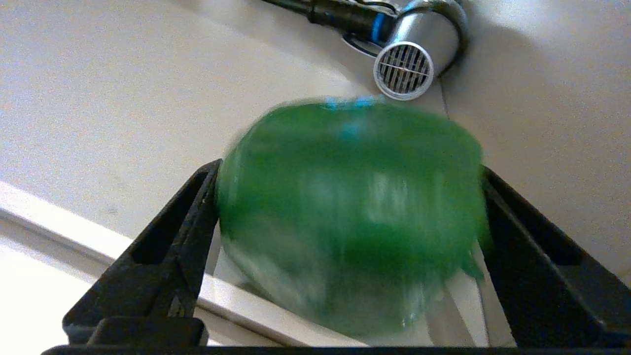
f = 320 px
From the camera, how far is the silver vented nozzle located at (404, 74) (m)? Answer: I'd estimate 0.281 m.
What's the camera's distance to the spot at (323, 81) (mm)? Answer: I'd say 299 mm.
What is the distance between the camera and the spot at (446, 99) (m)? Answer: Roughly 0.341 m from the viewpoint.
